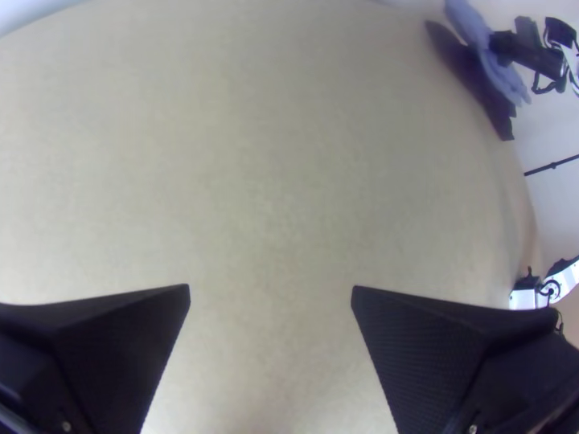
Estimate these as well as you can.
The spot at [141, 400] and the spot at [211, 44]: which one is nearer to the camera?
A) the spot at [141, 400]
B) the spot at [211, 44]
-> A)
Identify the one closer to the camera: the spot at [369, 273] or the spot at [472, 134].
A) the spot at [472, 134]
B) the spot at [369, 273]
-> B)
If you measured from the camera, would the spot at [367, 361] or the spot at [57, 264] be closer?
A) the spot at [57, 264]
B) the spot at [367, 361]
-> A)
What distance is the spot at [275, 304] from the camera at?
A) 240 mm
B) 696 mm
C) 342 mm
D) 488 mm
-> A)
Tell me how far it is between the spot at [367, 361] and the spot at [141, 400].
A) 262 mm
B) 497 mm
-> A)
Please give distance of the spot at [472, 134] from the spot at [275, 304].
A) 721 mm
B) 340 mm
C) 495 mm
-> C)
